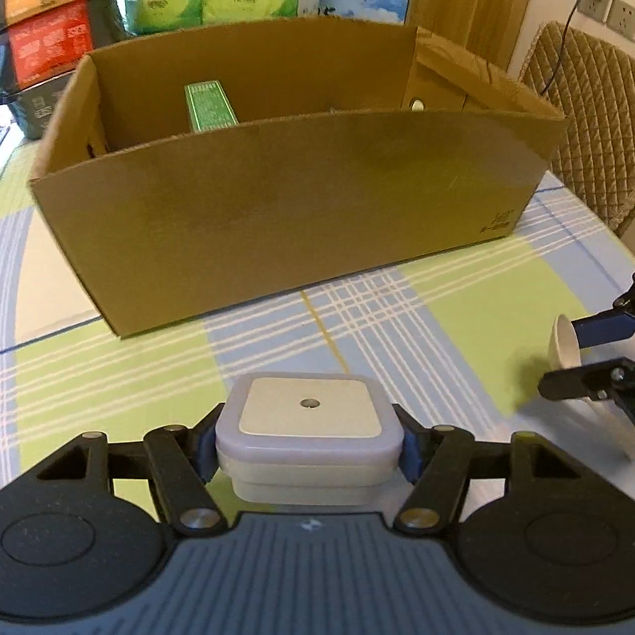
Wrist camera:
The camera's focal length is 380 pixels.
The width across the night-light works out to 5.6 centimetres.
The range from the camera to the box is 18.9 centimetres.
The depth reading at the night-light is 11.1 centimetres.
